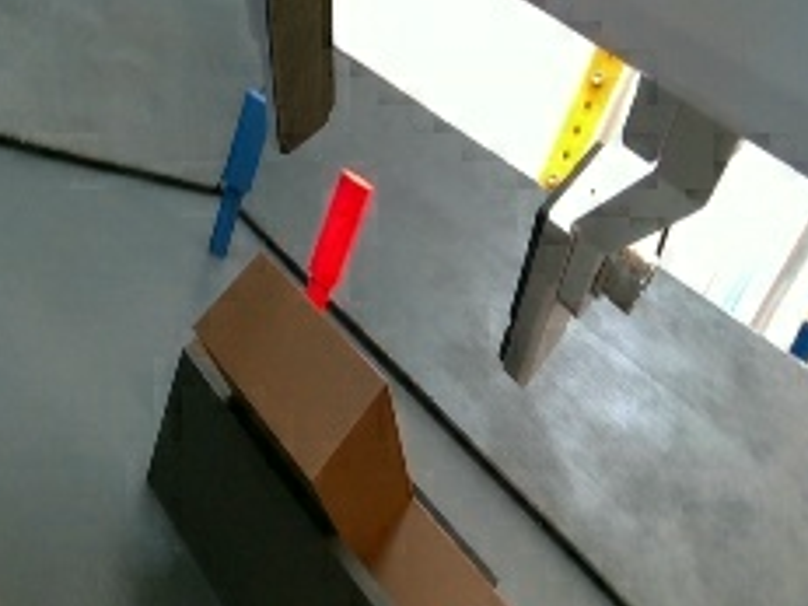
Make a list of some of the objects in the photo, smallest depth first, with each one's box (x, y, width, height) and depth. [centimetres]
red plastic piece: [308, 172, 66, 136]; 34.2 cm
blue plastic piece: [210, 91, 56, 168]; 41.9 cm
yellow perforated metal bar: [539, 49, 87, 140]; 51.1 cm

